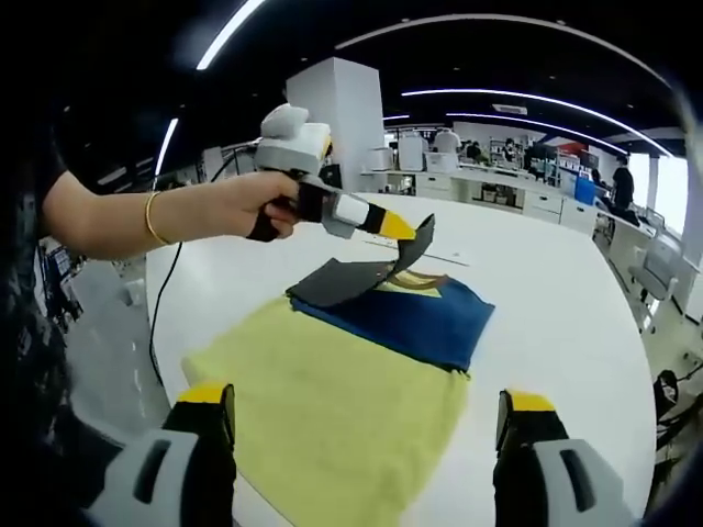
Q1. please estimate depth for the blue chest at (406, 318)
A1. about 13.2 inches

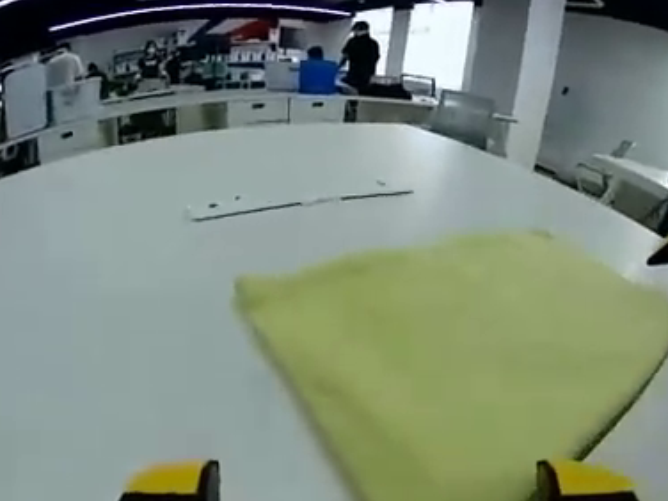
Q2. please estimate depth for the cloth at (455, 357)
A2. about 8.3 inches

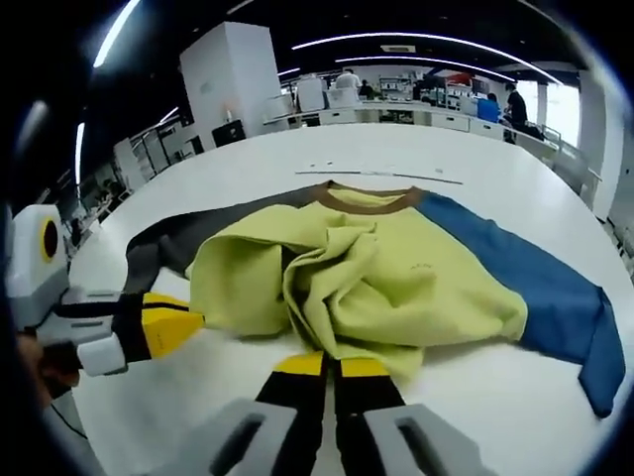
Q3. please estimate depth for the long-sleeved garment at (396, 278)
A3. about 5.3 inches

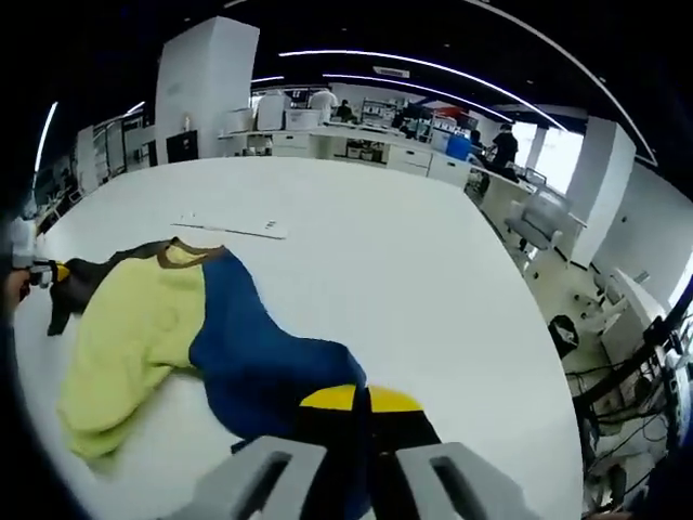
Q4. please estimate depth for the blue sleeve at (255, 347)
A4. about 7.2 inches

